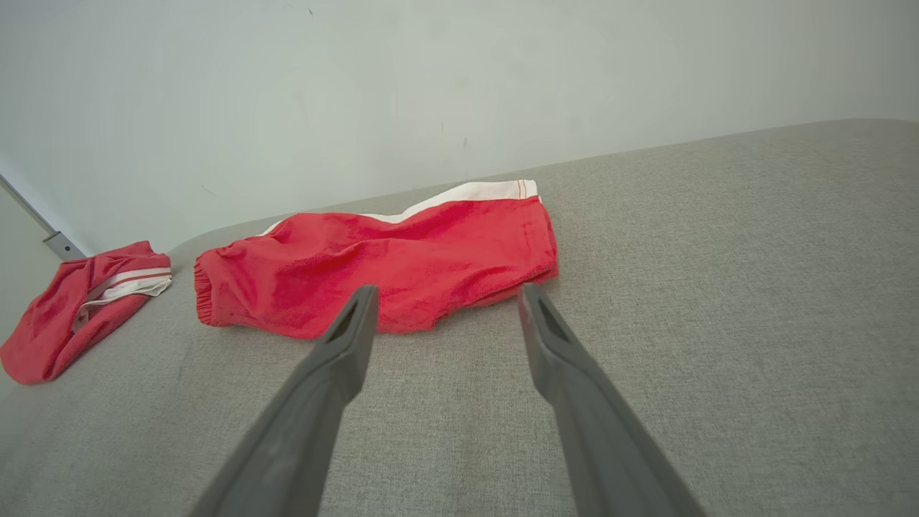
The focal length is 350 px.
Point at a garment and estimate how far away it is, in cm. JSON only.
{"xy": [448, 255], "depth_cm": 24.8}
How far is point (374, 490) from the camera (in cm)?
17.2
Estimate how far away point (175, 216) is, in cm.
77.9
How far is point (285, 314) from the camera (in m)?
0.251
